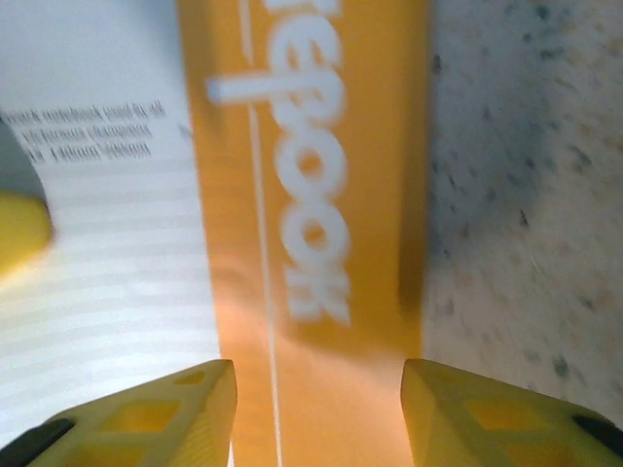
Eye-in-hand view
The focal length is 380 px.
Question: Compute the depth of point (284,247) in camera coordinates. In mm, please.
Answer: 106 millimeters

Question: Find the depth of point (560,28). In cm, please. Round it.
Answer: 7 centimeters

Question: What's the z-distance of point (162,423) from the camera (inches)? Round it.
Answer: 3 inches

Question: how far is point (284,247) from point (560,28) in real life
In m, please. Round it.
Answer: 0.08 meters

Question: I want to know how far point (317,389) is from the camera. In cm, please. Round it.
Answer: 11 centimeters

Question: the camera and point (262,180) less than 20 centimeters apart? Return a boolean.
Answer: true

